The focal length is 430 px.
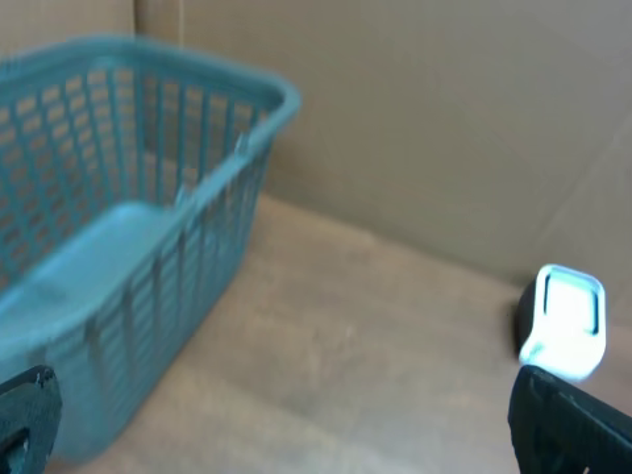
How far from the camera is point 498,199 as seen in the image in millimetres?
684

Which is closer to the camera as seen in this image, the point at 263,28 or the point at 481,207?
the point at 263,28

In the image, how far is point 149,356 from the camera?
0.392 m

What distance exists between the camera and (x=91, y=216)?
629 mm

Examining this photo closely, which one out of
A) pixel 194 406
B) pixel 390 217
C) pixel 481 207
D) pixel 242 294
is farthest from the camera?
pixel 390 217

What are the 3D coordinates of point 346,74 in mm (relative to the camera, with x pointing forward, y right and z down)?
(654, 45, -246)

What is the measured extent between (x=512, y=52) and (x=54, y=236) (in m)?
0.660

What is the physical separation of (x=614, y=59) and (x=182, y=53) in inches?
20.24

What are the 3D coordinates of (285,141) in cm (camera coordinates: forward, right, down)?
(75.9, -5.7, -16.9)

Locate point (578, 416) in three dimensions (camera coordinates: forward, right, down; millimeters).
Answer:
(75, 44, 30)

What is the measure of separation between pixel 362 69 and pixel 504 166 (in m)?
0.253

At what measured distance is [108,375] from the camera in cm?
31.3

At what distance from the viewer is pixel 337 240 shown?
0.726m

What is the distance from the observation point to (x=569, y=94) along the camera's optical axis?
57.0 cm

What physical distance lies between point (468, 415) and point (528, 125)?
15.34 inches

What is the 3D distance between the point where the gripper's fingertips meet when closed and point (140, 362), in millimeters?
323

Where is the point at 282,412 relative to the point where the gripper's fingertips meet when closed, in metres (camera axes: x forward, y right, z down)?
(0.387, -0.029, 0.165)

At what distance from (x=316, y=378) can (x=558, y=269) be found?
378mm

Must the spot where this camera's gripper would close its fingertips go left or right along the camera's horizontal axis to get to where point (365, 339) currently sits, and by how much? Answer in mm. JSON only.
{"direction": "right", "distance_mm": 74}

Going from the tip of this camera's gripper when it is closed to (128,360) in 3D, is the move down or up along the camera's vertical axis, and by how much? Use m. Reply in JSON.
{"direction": "down", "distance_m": 0.068}

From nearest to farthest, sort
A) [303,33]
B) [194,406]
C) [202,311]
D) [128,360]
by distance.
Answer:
[128,360]
[194,406]
[202,311]
[303,33]

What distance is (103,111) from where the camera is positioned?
556 millimetres

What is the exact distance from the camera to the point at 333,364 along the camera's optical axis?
54.4cm

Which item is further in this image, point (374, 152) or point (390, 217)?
point (390, 217)

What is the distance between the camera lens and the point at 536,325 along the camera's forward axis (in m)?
0.588

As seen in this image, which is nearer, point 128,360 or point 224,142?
point 128,360

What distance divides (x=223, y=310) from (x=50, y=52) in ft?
1.214
